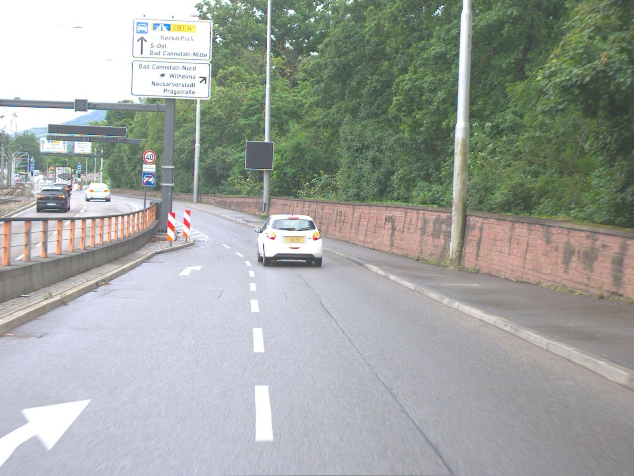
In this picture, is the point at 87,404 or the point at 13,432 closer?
the point at 13,432

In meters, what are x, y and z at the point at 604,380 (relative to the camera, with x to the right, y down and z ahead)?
(2.70, 1.34, 12.77)

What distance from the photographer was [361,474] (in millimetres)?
8038

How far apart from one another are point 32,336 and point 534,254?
1505 centimetres

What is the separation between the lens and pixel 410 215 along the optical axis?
4518 centimetres

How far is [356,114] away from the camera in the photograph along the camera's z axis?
71387 mm

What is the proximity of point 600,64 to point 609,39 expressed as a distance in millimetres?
1435

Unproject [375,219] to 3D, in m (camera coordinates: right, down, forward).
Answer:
(2.18, -0.68, 50.81)

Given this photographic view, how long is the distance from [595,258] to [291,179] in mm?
54666

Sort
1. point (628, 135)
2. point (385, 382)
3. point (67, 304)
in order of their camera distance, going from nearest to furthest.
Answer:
point (385, 382) → point (67, 304) → point (628, 135)

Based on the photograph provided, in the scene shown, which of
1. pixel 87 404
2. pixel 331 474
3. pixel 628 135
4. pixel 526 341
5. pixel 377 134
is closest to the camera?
pixel 331 474

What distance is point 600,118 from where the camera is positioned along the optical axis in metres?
26.6

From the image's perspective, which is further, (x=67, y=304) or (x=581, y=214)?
(x=581, y=214)

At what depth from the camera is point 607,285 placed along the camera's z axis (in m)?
23.6

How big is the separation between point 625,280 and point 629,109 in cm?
559

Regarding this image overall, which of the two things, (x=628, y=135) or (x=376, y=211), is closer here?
(x=628, y=135)

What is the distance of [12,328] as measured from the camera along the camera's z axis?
16.6 meters

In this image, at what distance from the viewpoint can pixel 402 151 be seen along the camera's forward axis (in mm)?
55519

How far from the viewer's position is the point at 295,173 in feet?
259

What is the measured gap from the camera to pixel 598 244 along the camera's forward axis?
24594 mm

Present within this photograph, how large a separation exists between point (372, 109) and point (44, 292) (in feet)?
148

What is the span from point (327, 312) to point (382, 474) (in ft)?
41.4

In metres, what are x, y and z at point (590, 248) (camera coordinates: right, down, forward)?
(5.05, 0.20, 25.09)
